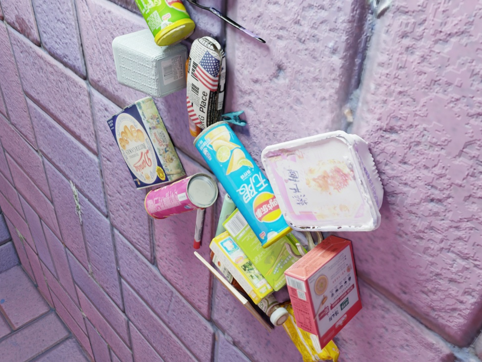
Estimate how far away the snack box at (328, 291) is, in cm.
70.0
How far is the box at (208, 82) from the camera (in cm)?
77.1
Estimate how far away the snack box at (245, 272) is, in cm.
84.8
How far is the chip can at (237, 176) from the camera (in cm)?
75.4
